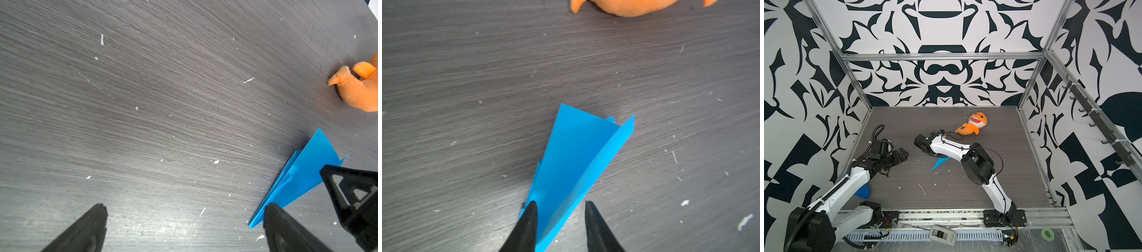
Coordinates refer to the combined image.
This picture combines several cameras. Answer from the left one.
Query: how much distance between gripper fingers and the paper plane at column 304, row 178
(A) 551 mm (B) 1166 mm (C) 260 mm
Result: C
